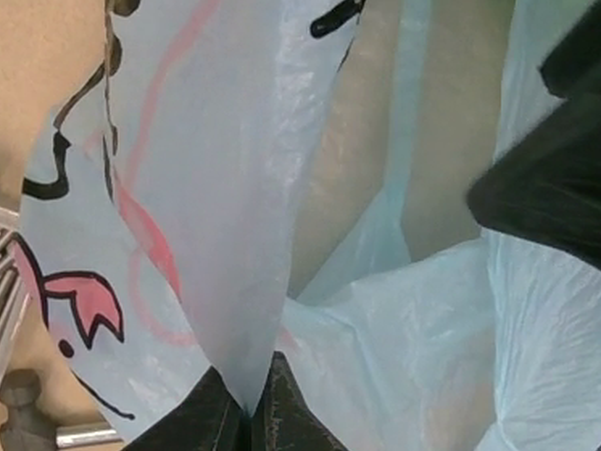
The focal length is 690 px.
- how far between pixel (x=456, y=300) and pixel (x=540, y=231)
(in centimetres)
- 12.2 centimetres
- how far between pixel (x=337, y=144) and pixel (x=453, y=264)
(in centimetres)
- 6.9 centimetres
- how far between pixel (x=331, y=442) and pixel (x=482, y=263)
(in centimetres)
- 20.7 centimetres
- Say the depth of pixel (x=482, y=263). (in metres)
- 0.286 metres
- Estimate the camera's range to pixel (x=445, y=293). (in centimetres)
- 28.6 centimetres
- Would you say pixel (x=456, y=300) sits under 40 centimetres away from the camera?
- Yes
